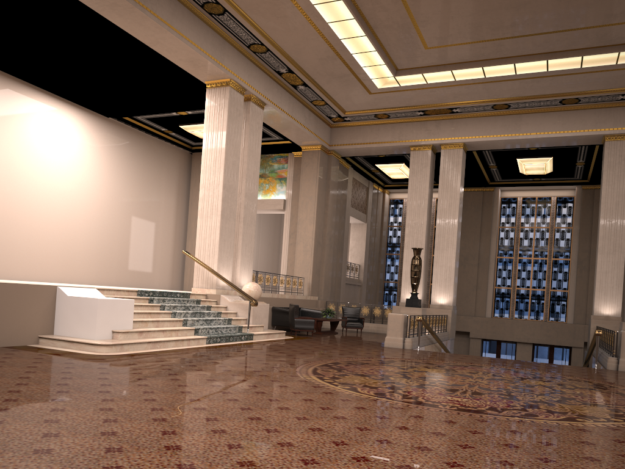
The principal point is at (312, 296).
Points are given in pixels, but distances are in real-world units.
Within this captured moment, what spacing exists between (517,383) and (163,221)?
602 inches

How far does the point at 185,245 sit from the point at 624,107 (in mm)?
15485

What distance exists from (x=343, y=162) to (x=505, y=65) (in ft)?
25.7

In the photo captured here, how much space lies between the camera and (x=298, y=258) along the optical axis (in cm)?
1890

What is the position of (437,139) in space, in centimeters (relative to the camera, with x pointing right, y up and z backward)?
(407, 511, -1756)

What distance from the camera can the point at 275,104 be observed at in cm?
1540

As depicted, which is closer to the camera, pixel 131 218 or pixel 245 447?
pixel 245 447

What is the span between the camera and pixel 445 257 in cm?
1752

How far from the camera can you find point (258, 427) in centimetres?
429

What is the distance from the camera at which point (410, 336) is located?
16282 millimetres

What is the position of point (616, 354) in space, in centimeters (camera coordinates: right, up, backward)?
(615, -118, -1090)

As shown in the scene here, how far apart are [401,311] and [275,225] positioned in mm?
12973

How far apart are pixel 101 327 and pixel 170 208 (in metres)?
12.4

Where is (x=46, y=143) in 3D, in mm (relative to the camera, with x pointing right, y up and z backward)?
(-7542, 4330, -15222)

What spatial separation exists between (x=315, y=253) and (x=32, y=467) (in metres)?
16.1

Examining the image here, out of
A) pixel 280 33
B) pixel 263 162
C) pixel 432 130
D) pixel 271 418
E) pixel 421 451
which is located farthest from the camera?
pixel 263 162

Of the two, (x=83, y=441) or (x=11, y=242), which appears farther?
(x=11, y=242)

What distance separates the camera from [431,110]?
17055 millimetres

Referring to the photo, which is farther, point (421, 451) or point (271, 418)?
point (271, 418)

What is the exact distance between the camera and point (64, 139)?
15.8 m

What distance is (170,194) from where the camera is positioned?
20196 mm

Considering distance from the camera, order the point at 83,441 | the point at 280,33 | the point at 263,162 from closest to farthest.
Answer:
1. the point at 83,441
2. the point at 280,33
3. the point at 263,162

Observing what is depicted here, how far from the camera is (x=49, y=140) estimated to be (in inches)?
603
